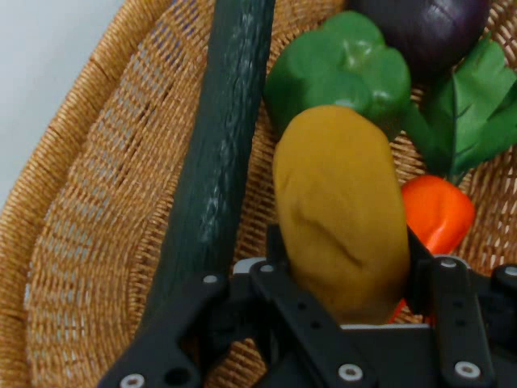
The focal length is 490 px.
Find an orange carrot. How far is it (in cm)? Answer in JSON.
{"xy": [437, 215], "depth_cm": 24.6}
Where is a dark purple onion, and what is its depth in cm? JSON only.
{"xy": [419, 28], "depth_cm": 26.5}
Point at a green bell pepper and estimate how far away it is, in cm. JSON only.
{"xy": [338, 69], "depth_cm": 24.3}
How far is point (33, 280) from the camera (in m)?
0.285
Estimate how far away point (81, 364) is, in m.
0.281
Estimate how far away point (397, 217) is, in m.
0.162
